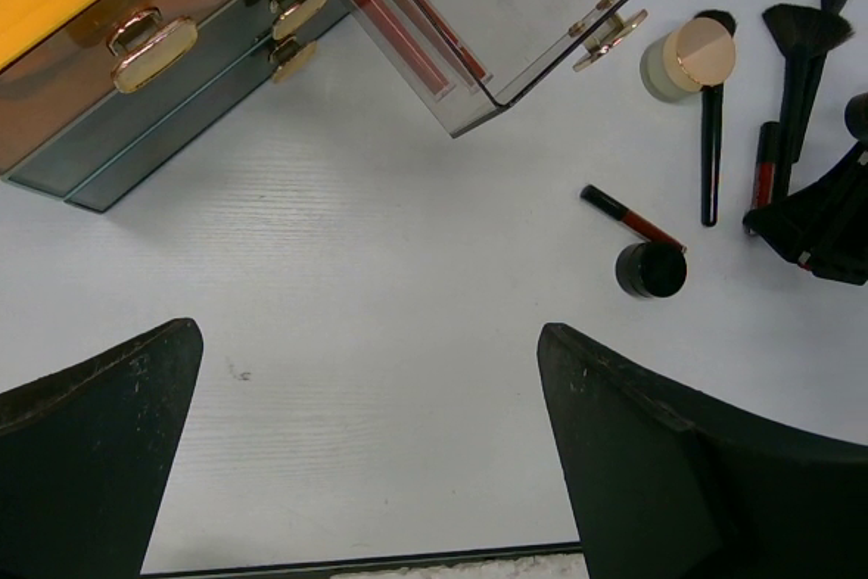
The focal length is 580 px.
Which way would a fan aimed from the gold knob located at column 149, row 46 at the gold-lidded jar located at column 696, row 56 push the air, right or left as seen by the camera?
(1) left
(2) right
2
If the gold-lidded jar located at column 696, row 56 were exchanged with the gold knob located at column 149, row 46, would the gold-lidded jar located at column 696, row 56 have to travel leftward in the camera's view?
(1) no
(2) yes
2
